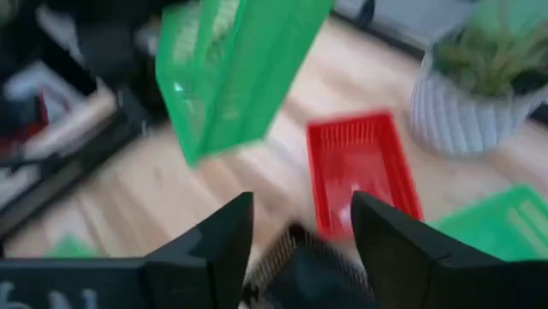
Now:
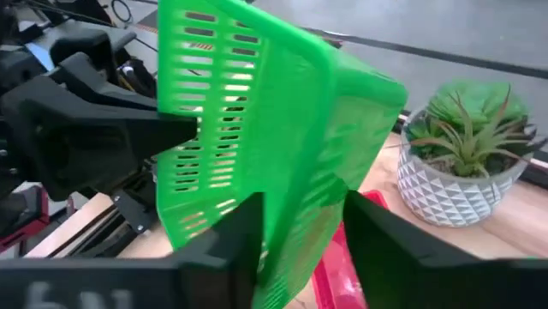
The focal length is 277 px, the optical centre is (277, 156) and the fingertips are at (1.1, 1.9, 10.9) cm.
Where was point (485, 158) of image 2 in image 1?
[511, 77]
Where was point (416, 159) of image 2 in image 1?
[437, 76]
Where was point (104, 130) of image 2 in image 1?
out of view
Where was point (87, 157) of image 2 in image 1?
out of view
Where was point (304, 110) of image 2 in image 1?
out of view
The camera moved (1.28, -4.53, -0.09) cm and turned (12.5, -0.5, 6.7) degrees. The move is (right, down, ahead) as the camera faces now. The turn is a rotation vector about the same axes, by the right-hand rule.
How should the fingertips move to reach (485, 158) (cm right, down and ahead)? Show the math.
In image 1: (511, 77)
Lens distortion: small
With the camera's turn undone = (511, 77) rotated by (-12.5, 0.5, -6.7) degrees = (497, 114)
Disparity in y = 114 - 158 = -44 px
Pixels from centre = 114 - 156 = -42 px
Depth = (focal length × move down - pixels from centre × move ahead) / disparity = (277 × (-4.53) - (-42) × (-0.09)) / (-44) = (-1254.81 - 3.78) / (-44) = -1258.59 / (-44) = 28.6 cm
Right of the camera ≈ 21.8 cm
Down from the camera ≈ 0.2 cm
Offset = (right, down, depth) - fingertips = (21.8, 0.2, 28.6) - (1.1, 1.9, 10.9) = (20.7, -1.7, 17.7) cm
Between the fingers? no
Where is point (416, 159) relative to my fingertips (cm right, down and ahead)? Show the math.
In image 1: (437, 76)
Lens distortion: small
With the camera's turn undone = (437, 76) rotated by (-12.5, 0.5, -6.7) degrees = (426, 121)
Disparity in y = 121 - 159 = -38 px
Pixels from centre = 121 - 156 = -35 px
Depth = (focal length × move down - pixels from centre × move ahead) / disparity = (277 × (-4.53) - (-35) × (-0.09)) / (-38) = (-1254.81 - 3.15) / (-38) = -1257.96 / (-38) = 33.1 cm
Right of the camera ≈ 16.8 cm
Down from the camera ≈ 0.3 cm
Offset = (right, down, depth) - fingertips = (16.8, 0.3, 33.1) - (1.1, 1.9, 10.9) = (15.7, -1.6, 22.2) cm
Between the fingers? no
